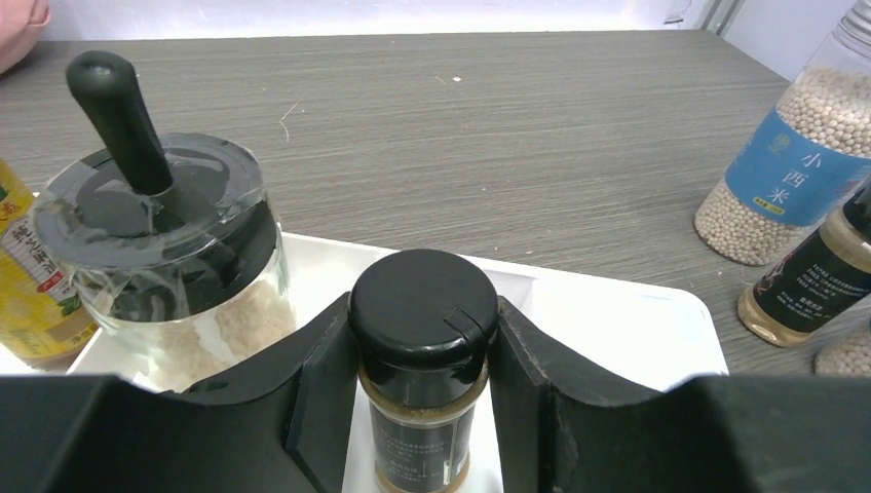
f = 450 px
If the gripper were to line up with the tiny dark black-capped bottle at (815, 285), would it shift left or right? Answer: Right.
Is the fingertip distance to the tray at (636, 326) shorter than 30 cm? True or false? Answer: True.
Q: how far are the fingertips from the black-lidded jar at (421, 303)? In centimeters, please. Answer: 3.2 cm.
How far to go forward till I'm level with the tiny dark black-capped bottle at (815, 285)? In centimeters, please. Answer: 4.7 cm.
